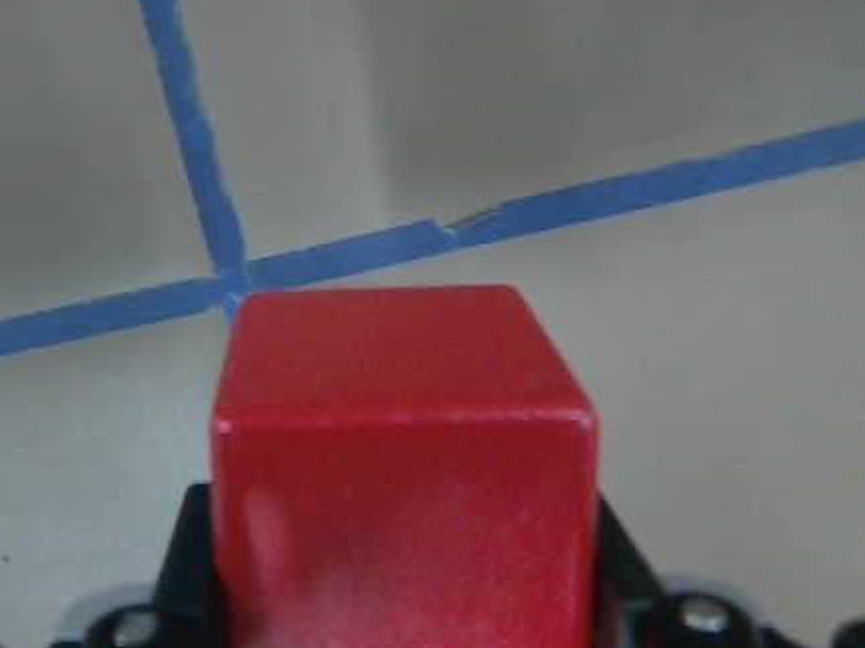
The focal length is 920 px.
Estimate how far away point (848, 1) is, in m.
0.22
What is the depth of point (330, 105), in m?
0.23
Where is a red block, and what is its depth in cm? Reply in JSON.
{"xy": [406, 435], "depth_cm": 11.6}
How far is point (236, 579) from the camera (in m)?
0.12
